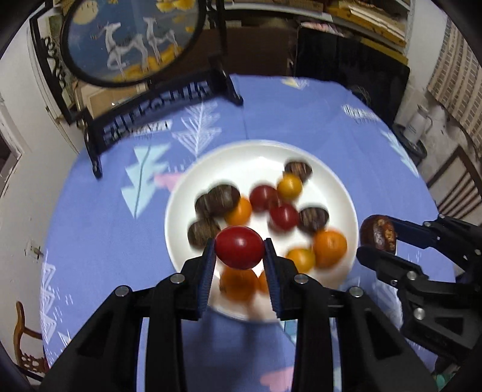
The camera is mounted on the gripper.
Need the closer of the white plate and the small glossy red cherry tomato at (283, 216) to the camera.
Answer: small glossy red cherry tomato
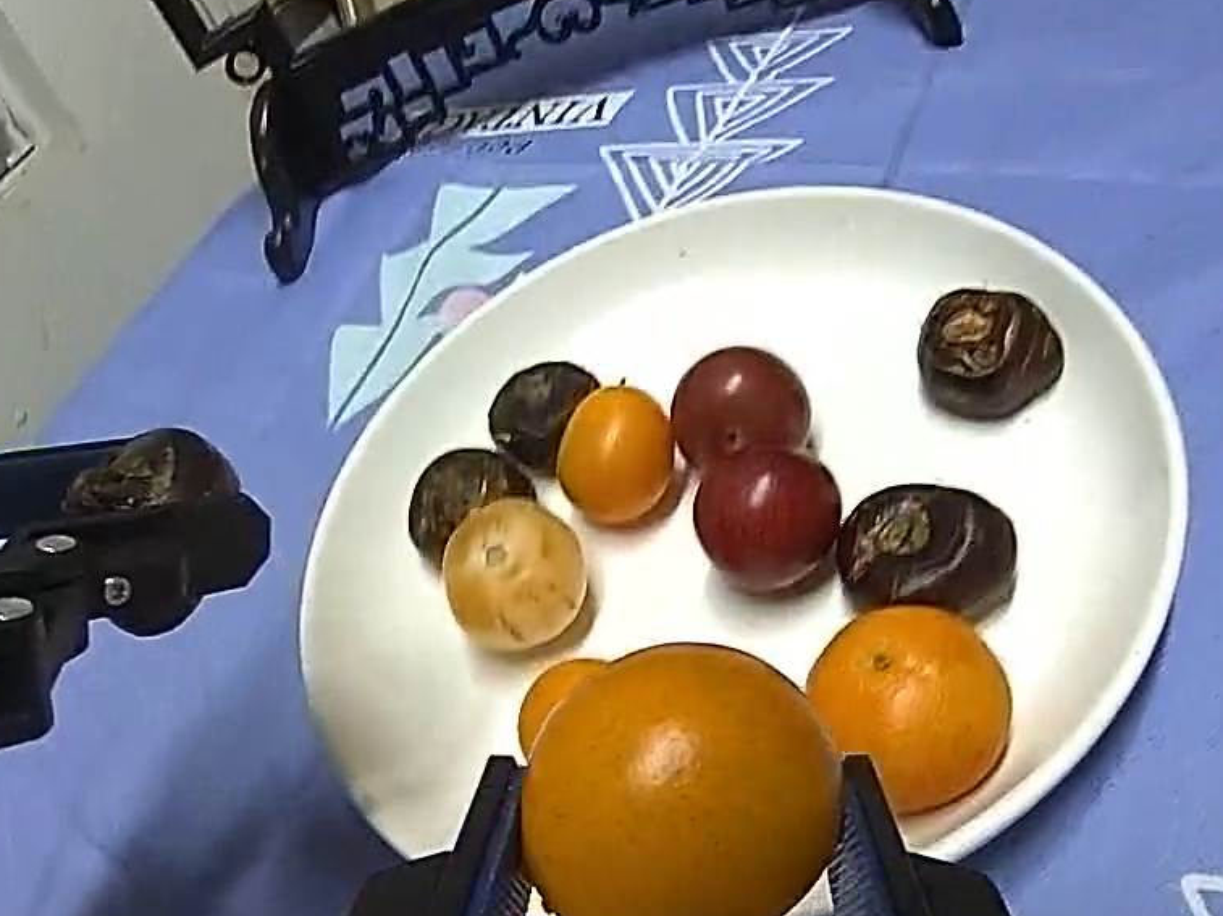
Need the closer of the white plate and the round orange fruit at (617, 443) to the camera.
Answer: round orange fruit
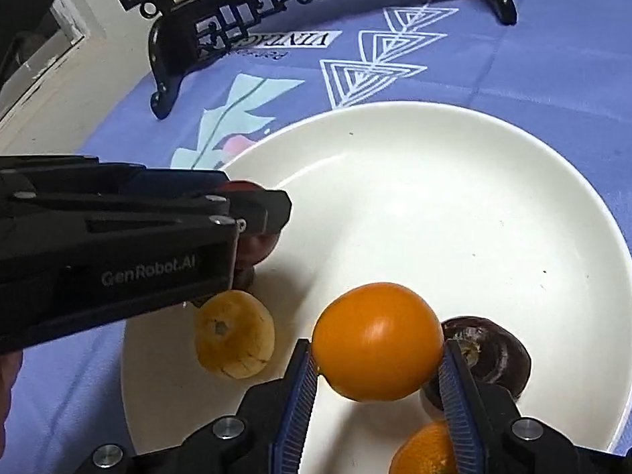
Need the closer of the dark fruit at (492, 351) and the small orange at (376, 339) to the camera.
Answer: small orange
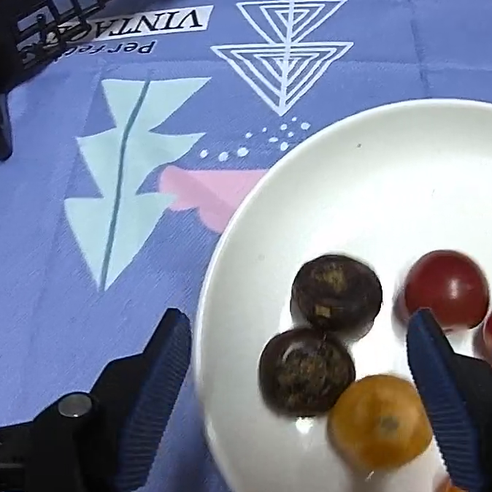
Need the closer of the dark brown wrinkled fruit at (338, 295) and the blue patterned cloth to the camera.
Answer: dark brown wrinkled fruit
